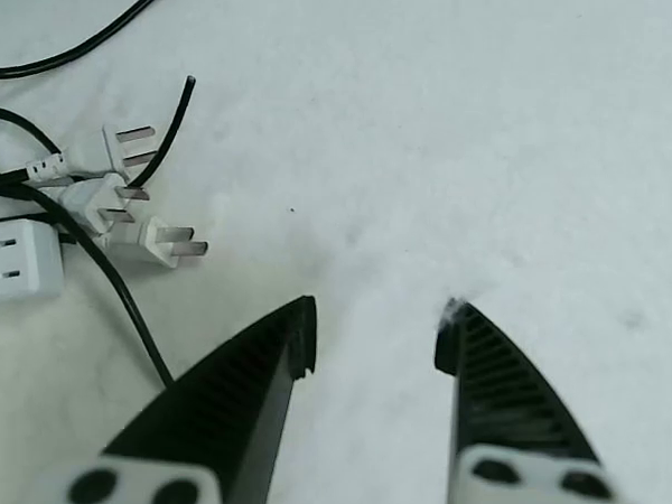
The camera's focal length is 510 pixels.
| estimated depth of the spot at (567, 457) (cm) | 8.1 |
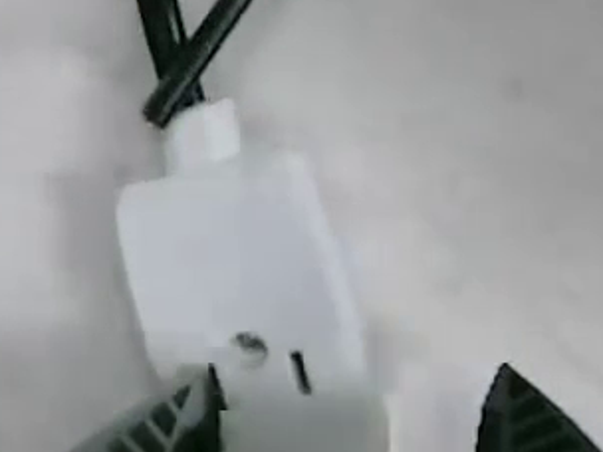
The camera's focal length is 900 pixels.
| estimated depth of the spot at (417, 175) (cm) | 12.3 |
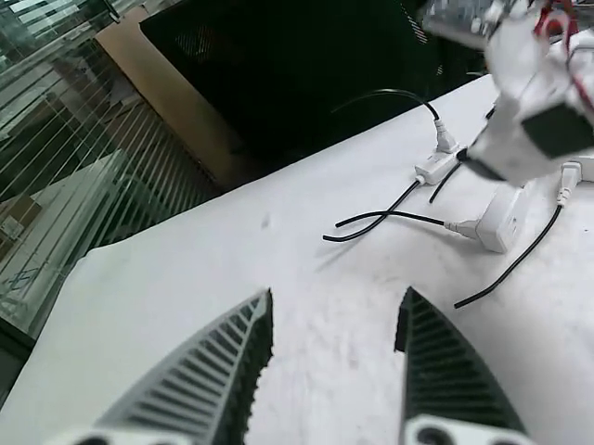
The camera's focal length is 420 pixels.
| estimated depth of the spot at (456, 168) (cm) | 40.9 |
